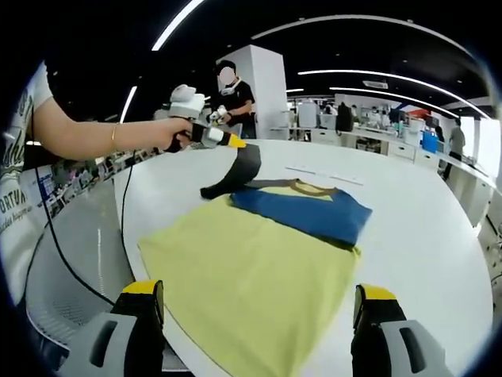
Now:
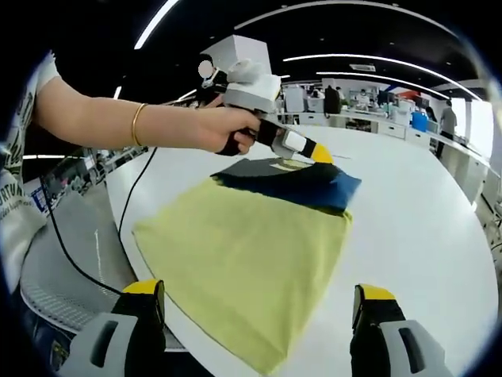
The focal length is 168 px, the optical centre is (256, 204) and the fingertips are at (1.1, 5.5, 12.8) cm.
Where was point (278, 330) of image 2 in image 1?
[281, 361]
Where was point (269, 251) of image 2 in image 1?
[276, 282]
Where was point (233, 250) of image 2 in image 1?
[240, 277]
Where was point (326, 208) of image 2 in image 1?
[335, 241]
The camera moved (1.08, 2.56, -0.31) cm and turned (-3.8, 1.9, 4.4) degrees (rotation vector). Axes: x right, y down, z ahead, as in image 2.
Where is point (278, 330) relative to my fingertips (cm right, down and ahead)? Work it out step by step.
In image 1: (281, 361)
Lens distortion: too large to triangulate
Estimated depth ≈ 12.3 cm
Right of the camera ≈ 2.0 cm
Down from the camera ≈ 11.6 cm
Offset = (right, down, depth) − fingertips = (2.0, 11.6, 12.3) − (1.1, 5.5, 12.8) = (0.9, 6.1, -0.5) cm
Between the fingers? no
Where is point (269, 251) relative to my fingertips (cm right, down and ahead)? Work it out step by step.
In image 1: (276, 282)
Lens distortion: too large to triangulate
Estimated depth ≈ 20.6 cm
Right of the camera = (x − centre x) × depth / focal length = (269 − 256) × 20.6 / 168 = 1.6 cm
Down from the camera = (y − centre y) × depth / focal length = (251 − 204) × 20.6 / 168 = 5.8 cm
Offset = (right, down, depth) − fingertips = (1.6, 5.8, 20.6) − (1.1, 5.5, 12.8) = (0.5, 0.3, 7.8) cm
Between the fingers? no
